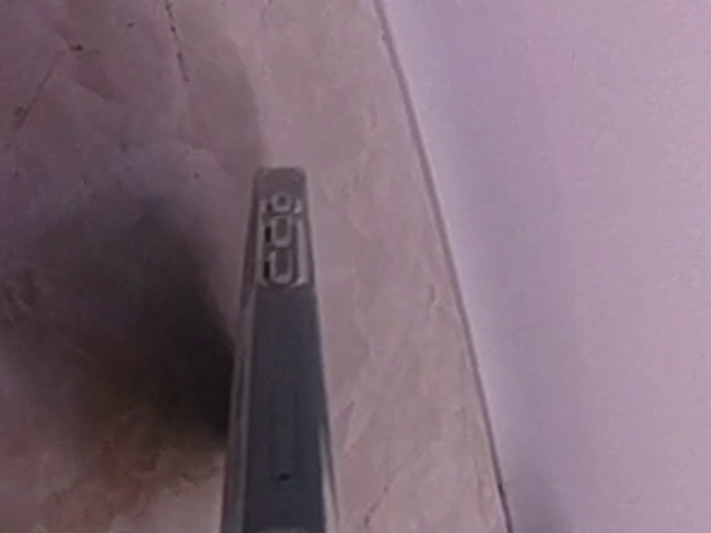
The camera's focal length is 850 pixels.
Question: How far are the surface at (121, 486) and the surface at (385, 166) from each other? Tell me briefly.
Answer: It's about 14 centimetres.

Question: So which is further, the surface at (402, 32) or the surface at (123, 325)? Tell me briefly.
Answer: The surface at (402, 32) is further.

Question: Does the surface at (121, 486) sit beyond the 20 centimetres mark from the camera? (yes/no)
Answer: No

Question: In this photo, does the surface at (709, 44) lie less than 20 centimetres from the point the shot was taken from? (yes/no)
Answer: No

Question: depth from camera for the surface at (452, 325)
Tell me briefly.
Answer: Around 31 centimetres.

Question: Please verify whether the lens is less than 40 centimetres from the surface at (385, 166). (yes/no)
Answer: Yes

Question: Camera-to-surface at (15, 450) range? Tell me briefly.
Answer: I'd estimate 14 centimetres.

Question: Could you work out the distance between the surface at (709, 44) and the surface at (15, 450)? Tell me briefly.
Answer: Straight line: 23 centimetres.

